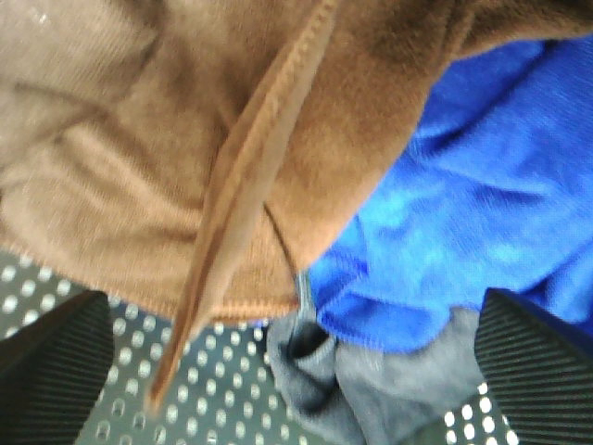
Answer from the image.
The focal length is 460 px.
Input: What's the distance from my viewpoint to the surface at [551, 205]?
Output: 15.1 cm.
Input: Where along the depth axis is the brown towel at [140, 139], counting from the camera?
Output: 17.8 cm.
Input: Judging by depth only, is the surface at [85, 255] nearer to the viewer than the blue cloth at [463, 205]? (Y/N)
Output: N.
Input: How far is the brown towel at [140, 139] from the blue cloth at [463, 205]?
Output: 12.4 cm.
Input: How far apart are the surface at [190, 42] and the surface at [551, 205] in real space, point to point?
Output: 13.2 cm.
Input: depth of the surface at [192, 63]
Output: 16.1 cm.
